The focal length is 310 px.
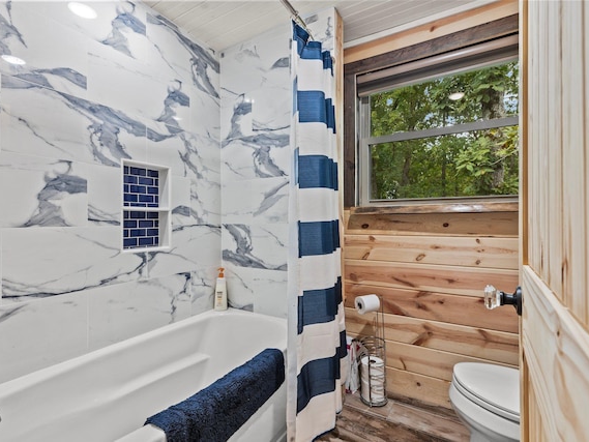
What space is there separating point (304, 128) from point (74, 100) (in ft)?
3.66

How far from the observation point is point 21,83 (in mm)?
1287

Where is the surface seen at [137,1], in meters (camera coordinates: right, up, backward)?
(-0.90, 1.26, -1.74)

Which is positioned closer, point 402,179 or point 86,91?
point 86,91

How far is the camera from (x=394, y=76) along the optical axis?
2.00 meters

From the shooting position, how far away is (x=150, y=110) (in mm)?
1807

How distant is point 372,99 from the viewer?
83.8 inches

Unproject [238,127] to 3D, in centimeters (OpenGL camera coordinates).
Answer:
(-41, 68, -221)

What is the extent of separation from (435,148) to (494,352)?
47.2 inches

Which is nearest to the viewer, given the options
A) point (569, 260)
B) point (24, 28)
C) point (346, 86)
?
point (569, 260)

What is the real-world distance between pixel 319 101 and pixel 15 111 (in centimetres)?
133

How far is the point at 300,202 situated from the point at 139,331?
1.17 metres

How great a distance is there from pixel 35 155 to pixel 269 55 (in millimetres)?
1517

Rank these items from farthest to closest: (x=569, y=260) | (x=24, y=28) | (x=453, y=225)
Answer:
(x=453, y=225), (x=24, y=28), (x=569, y=260)

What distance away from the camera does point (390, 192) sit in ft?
6.68

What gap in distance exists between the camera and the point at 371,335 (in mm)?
1958

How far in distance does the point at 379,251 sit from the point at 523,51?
4.49ft

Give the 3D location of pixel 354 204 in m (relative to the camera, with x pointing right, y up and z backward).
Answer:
(0.40, 0.11, -2.05)

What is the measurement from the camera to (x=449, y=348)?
68.3 inches

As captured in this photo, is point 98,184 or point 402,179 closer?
point 98,184

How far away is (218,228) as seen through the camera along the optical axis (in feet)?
7.46

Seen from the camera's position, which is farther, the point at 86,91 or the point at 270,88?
the point at 270,88

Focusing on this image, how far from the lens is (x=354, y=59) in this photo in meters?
2.07
